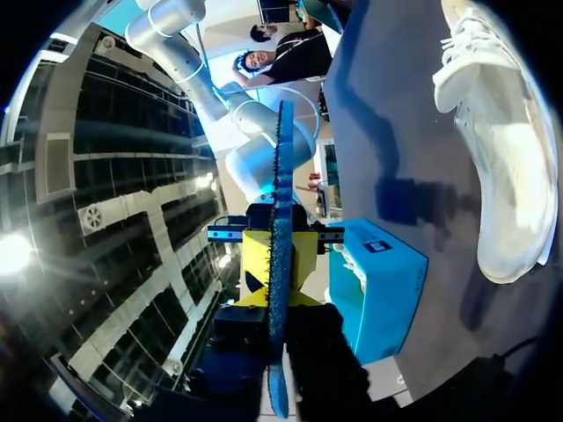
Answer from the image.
Q: What's the z-distance of the spot at pixel [165, 256] from the camera (meters)? Answer in JSON.
A: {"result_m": 4.46}
Q: What's the z-distance of the spot at pixel [364, 163] from the camera (meters)? Answer in JSON.
A: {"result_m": 0.54}
Q: What's the z-distance of the spot at pixel [387, 138] from the camera (meters)? Answer in JSON.
A: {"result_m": 0.36}
Q: What's the z-distance of the spot at pixel [159, 226] from the camera (meters)? Answer in JSON.
A: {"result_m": 4.38}
Q: What's the z-distance of the spot at pixel [213, 212] from the camera (meters)? Answer in JSON.
A: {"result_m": 6.95}
Q: What's the z-distance of the spot at pixel [411, 343] from the camera (meters)? Answer in JSON.
A: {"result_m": 0.27}
